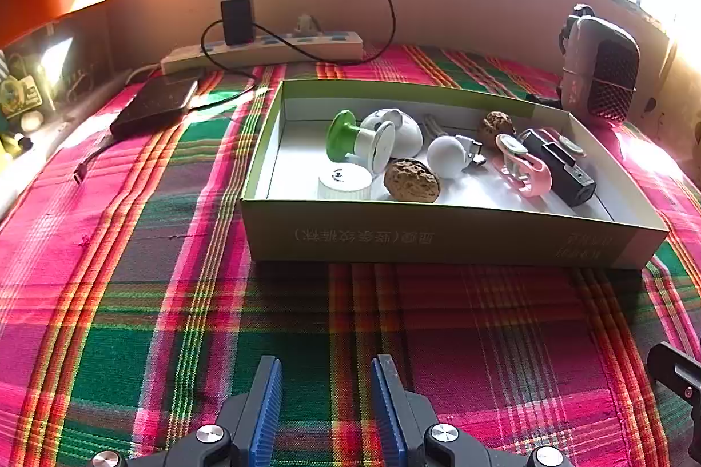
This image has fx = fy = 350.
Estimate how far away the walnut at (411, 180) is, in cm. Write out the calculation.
Physical size ≈ 2.8 cm
Edge pixels: (383, 179), (439, 182)
Size in pixels = √((439 - 383)² + (182 - 179)²) = 56 px
Distance = focal length · physical size / size in pixels = 350 · 2.8 / 56 = 17.5 cm
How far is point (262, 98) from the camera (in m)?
0.288
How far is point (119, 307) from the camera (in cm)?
14.6
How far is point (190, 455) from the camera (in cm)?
6.9
